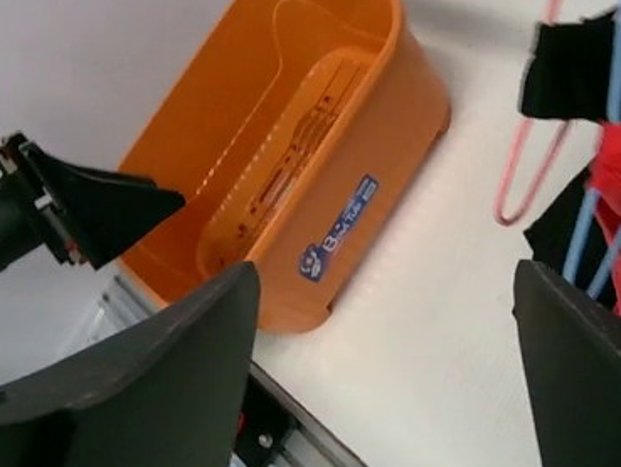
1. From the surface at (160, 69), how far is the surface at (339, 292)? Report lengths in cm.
38.8 centimetres
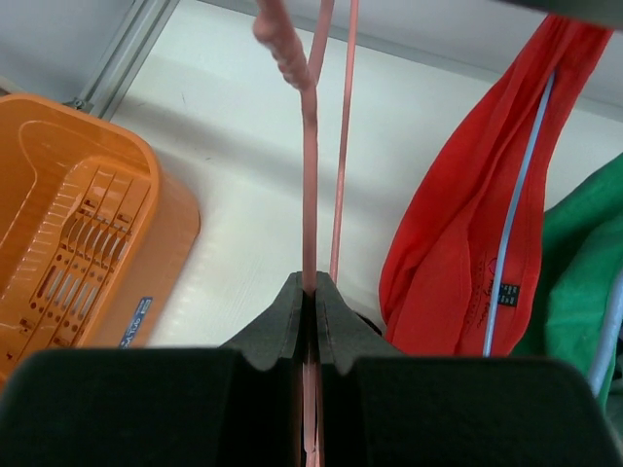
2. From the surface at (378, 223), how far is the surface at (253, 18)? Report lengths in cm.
40.7 centimetres
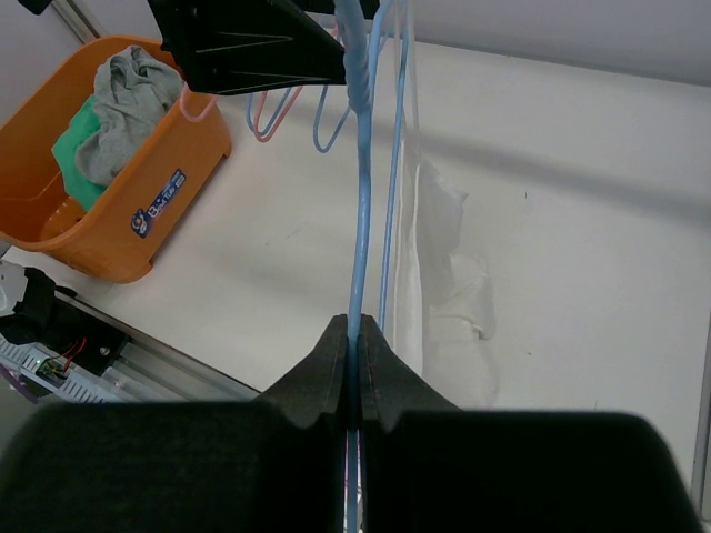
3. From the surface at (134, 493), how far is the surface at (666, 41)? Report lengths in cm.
90.1 centimetres
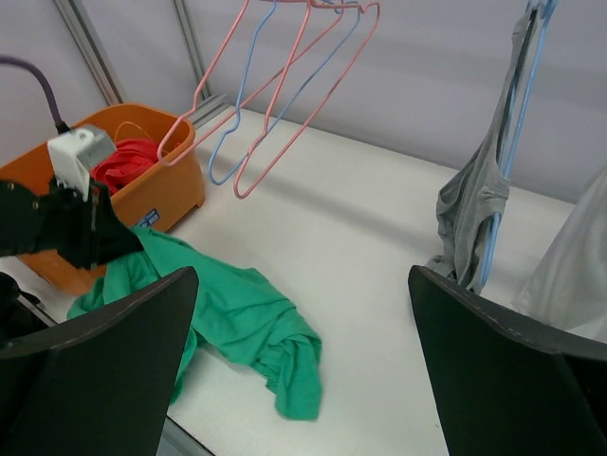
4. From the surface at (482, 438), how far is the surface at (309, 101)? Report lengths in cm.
94.6 centimetres
